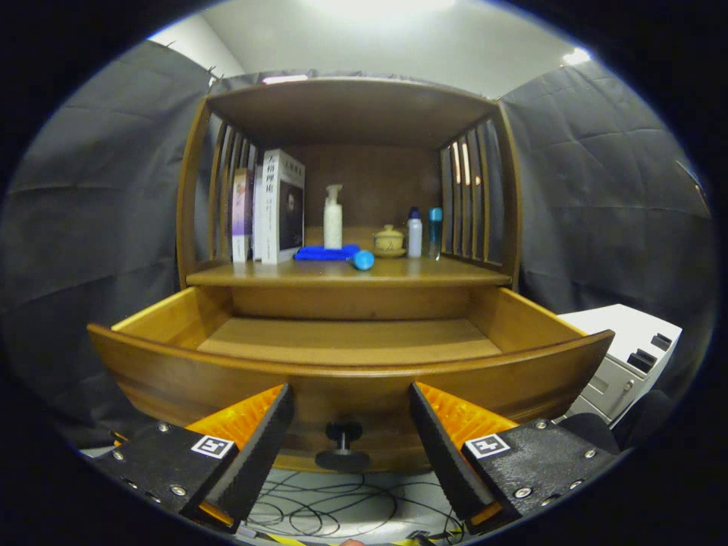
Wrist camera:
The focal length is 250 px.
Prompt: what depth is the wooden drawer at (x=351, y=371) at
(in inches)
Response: The wooden drawer at (x=351, y=371) lies at roughly 5.3 in from the camera.

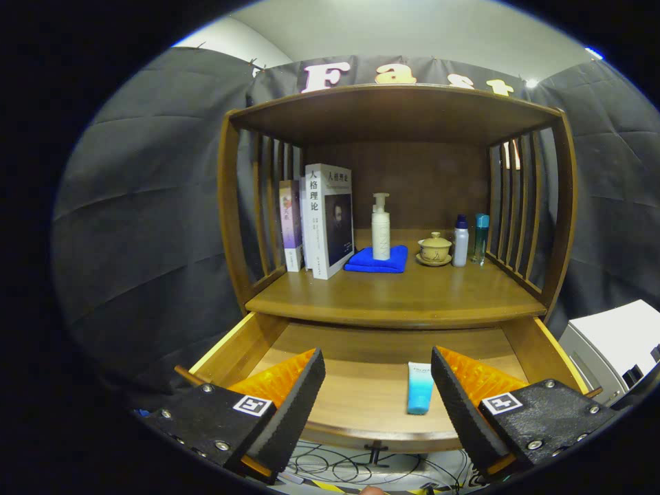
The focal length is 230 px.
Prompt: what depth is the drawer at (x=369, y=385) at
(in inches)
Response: The drawer at (x=369, y=385) lies at roughly 11.2 in from the camera.

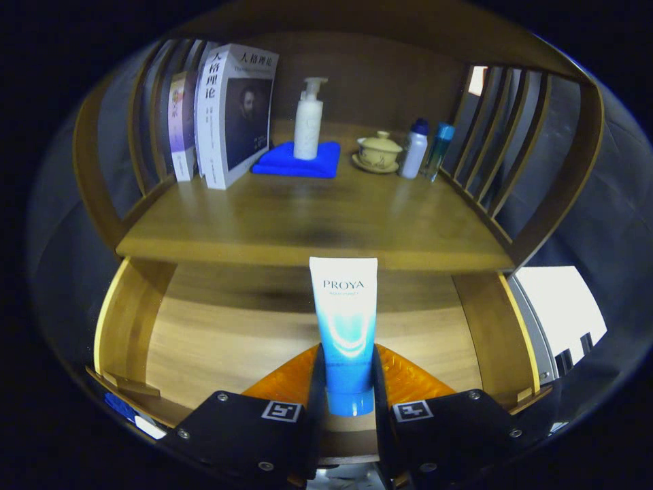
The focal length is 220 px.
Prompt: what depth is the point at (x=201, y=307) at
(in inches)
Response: The point at (x=201, y=307) lies at roughly 10.5 in from the camera.

